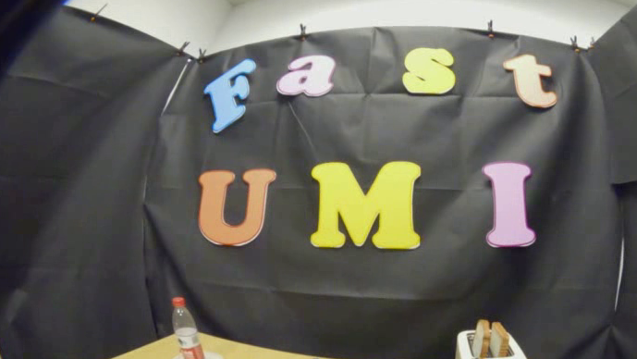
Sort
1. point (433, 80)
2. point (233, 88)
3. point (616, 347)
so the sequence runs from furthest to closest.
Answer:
point (233, 88) > point (433, 80) > point (616, 347)

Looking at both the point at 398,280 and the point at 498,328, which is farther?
the point at 398,280

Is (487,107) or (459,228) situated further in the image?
(487,107)

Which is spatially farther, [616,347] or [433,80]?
[433,80]

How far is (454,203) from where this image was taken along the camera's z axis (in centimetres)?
83.4

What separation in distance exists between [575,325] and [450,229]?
0.566m

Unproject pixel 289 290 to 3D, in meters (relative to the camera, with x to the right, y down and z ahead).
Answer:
(-0.107, 0.398, 0.895)

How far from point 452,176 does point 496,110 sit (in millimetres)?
337

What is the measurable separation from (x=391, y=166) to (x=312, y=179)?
10.28 inches

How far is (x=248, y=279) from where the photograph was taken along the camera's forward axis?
37.31 inches

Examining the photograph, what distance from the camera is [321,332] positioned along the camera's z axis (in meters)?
0.823

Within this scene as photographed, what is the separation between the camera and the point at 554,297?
2.027 feet

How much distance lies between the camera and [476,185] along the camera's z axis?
828 millimetres

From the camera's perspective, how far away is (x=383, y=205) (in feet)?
2.954

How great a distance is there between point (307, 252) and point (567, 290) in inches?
33.43

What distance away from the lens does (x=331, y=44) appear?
1167 millimetres

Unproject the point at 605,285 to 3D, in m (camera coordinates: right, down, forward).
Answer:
(0.873, 0.342, 0.539)

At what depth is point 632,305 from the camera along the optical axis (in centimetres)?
41.0

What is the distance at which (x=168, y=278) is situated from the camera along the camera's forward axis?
40.46 inches

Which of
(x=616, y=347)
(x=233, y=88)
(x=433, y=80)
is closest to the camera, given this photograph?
(x=616, y=347)

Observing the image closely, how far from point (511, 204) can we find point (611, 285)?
48.3cm

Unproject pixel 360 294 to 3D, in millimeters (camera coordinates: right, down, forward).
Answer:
(114, 393, 826)

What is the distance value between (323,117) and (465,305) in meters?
0.859
